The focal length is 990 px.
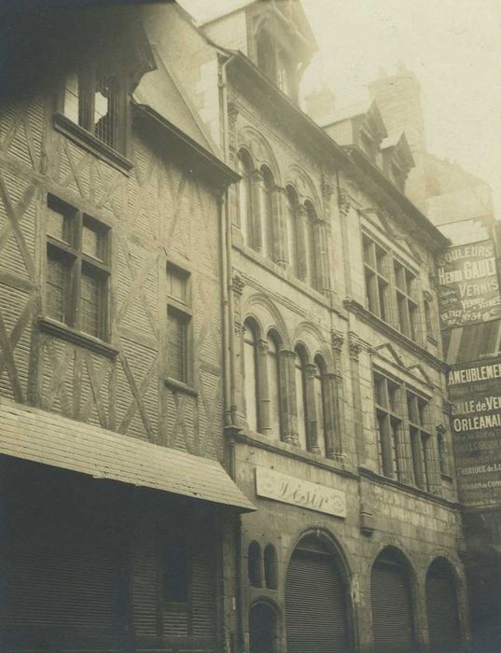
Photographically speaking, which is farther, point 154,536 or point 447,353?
point 447,353

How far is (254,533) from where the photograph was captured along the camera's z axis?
15344 millimetres

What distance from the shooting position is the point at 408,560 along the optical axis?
67.7 feet

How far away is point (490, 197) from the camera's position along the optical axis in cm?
2902

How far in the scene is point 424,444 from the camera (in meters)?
24.0

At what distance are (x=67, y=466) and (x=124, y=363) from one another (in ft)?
8.58

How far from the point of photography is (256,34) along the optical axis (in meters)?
19.8

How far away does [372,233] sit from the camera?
2300 cm

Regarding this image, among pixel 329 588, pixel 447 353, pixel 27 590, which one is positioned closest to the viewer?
pixel 27 590

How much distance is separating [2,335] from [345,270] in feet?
35.5

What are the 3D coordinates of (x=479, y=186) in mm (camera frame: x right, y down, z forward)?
(6957, -4274, 30156)

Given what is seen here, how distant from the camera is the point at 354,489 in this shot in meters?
18.9

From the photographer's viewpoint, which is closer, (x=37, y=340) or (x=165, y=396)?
(x=37, y=340)

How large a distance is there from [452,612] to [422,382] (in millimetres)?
5420

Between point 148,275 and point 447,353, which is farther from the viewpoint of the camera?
point 447,353

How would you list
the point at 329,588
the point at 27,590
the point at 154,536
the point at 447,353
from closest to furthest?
1. the point at 27,590
2. the point at 154,536
3. the point at 329,588
4. the point at 447,353

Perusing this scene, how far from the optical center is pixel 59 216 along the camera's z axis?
13.1m

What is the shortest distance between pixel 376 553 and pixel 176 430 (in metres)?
6.77

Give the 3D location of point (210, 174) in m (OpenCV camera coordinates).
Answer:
(-0.66, -2.51, 16.38)

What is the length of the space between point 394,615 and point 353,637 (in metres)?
2.41

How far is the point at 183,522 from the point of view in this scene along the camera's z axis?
1393 cm

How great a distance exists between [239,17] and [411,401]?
979cm

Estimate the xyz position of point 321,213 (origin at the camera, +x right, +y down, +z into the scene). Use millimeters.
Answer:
(1469, -2349, 20531)
